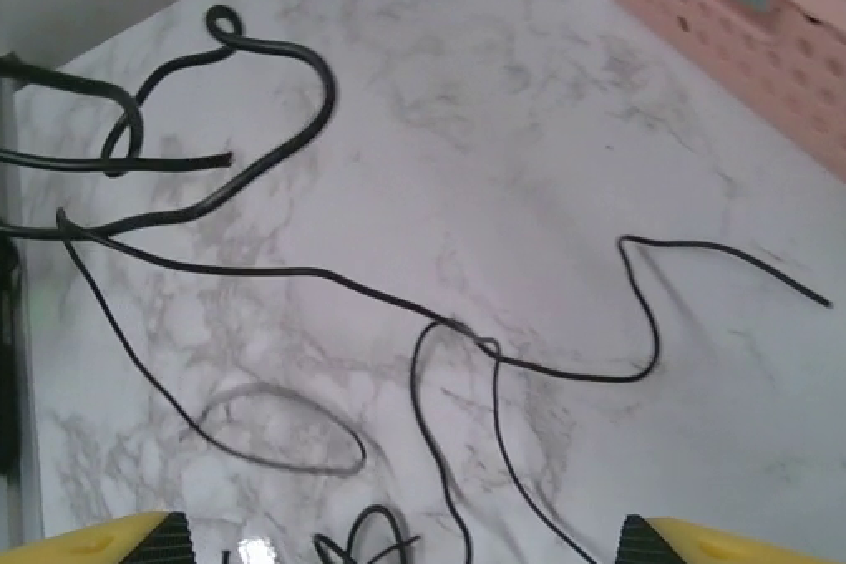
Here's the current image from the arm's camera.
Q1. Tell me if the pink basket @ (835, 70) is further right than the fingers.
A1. yes

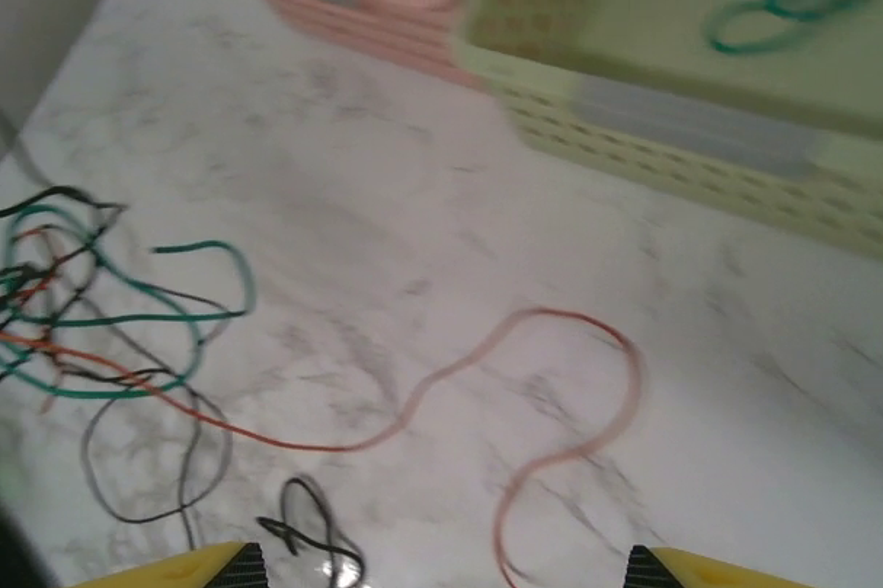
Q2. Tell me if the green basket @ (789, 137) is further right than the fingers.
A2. yes

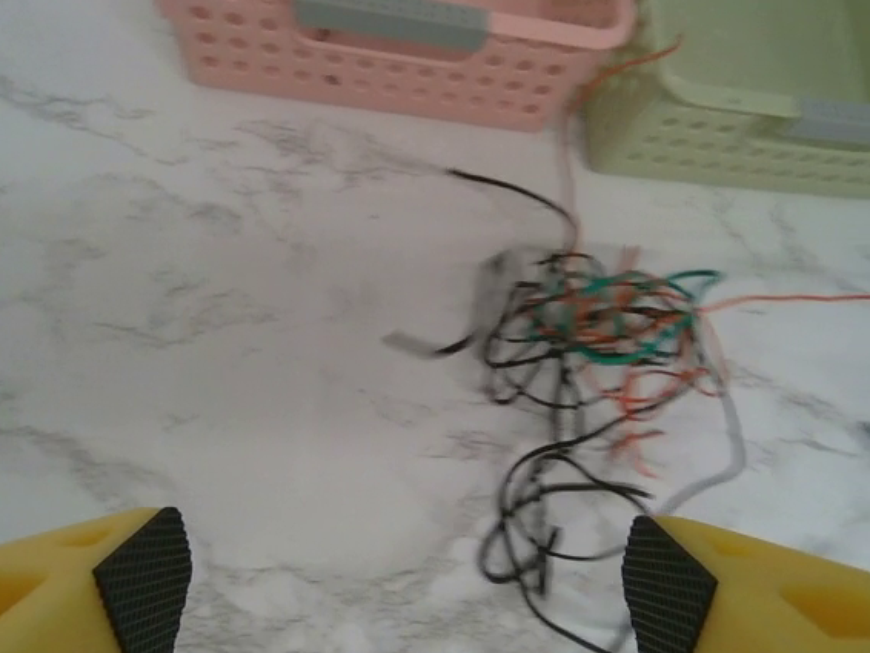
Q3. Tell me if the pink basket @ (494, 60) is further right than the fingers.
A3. yes

